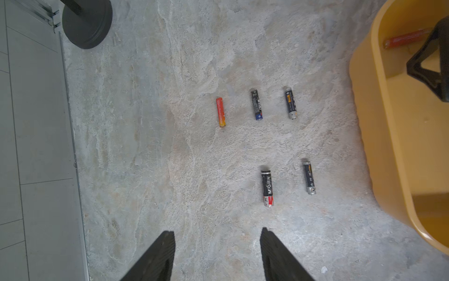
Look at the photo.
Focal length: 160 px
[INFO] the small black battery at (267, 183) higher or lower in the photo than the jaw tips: Higher.
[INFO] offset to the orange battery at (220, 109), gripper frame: 0.2 cm right, 2.5 cm up, 17.9 cm forward.
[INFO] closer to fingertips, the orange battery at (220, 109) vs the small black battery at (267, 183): The small black battery.
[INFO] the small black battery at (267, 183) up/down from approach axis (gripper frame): 5.7 cm down.
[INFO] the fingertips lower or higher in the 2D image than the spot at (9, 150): Lower.
